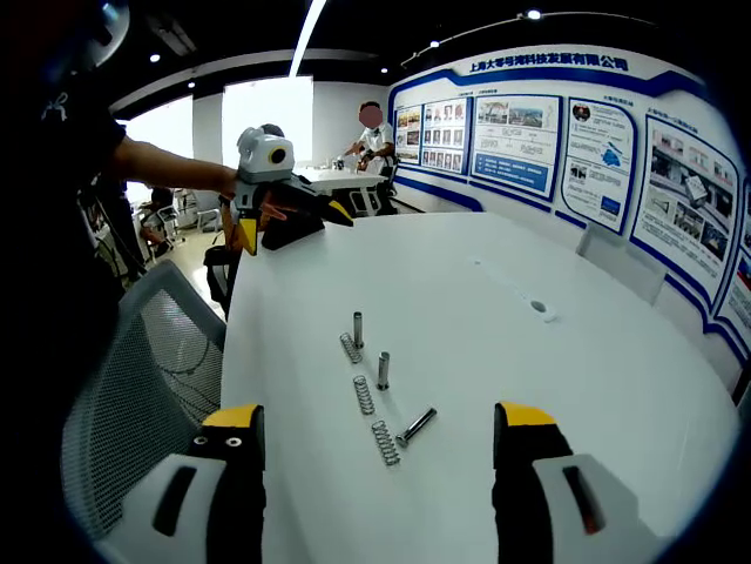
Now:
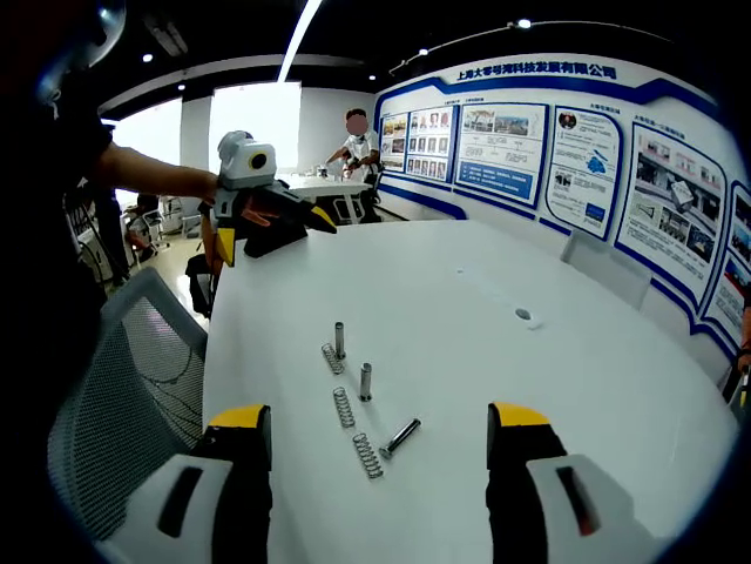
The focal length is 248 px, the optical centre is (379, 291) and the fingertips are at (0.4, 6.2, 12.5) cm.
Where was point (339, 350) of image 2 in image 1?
[357, 340]
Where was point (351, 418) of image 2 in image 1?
[371, 406]
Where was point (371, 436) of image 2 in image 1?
[389, 424]
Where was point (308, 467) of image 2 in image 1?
[325, 454]
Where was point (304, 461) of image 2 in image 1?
[322, 449]
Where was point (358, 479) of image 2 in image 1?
[376, 467]
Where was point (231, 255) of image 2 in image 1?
[254, 244]
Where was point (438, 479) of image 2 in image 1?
[452, 469]
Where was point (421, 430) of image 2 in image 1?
[437, 419]
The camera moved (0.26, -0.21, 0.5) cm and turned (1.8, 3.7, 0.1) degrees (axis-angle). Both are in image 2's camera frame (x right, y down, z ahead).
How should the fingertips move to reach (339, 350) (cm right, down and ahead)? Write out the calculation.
Match in image 1: (357, 340)
Lens distortion: small
Without the rotation = (357, 340) rotated by (-1.8, -3.7, -0.1) degrees = (341, 349)
Parallax in x = 341 - 339 = 2 px, too small to triangulate
Depth ≈ 34.1 cm
Right of the camera ≈ -5.7 cm
Down from the camera ≈ 8.4 cm
Offset = (right, down, depth) - fingertips = (-5.7, 8.4, 34.1) - (0.4, 6.2, 12.5) = (-6.1, 2.2, 21.6) cm
Would the fingertips close on that exact spot? no
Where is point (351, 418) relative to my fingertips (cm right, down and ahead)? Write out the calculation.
Match in image 1: (371, 406)
Lens distortion: small
Without the rotation = (371, 406) rotated by (-1.8, -3.7, -0.1) degrees = (355, 416)
Parallax in x = 355 - 351 = 4 px, too small to triangulate
Depth ≈ 25.8 cm
Right of the camera ≈ -3.3 cm
Down from the camera ≈ 14.7 cm
Offset = (right, down, depth) - fingertips = (-3.3, 14.7, 25.8) - (0.4, 6.2, 12.5) = (-3.7, 8.5, 13.3) cm
Would the fingertips close on that exact spot? no
